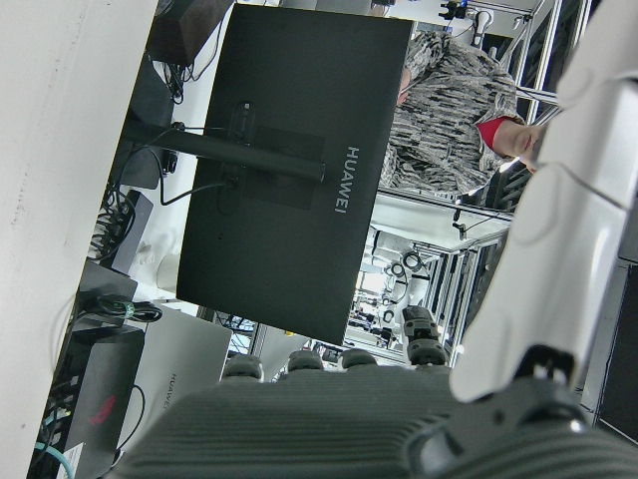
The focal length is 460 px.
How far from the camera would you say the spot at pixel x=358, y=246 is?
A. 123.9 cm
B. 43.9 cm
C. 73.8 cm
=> C.
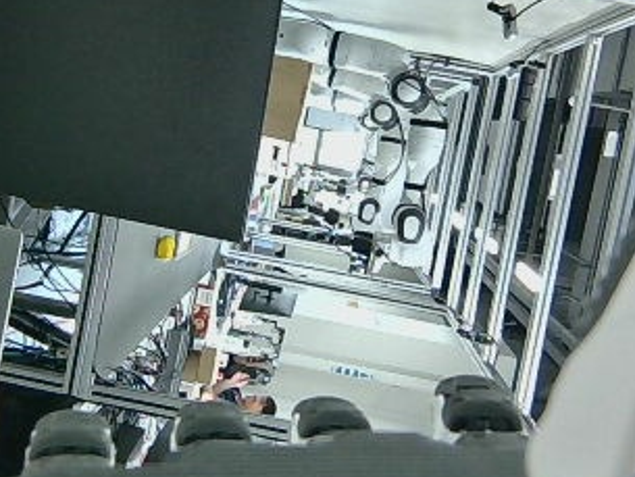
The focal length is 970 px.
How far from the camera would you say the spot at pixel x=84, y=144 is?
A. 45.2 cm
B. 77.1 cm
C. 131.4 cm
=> B.
